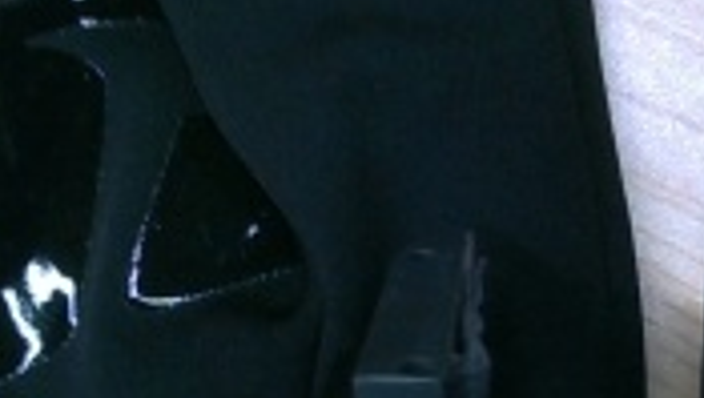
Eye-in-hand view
### What's the camera depth reading for point (58, 50)? I need it in mm.
129

### What's the camera depth reading for point (573, 62)? I need it in mm.
109

### What's the camera depth reading for point (677, 219)? I need it in mm.
114

### What's the camera depth reading for point (231, 98)? I need it in mm.
115

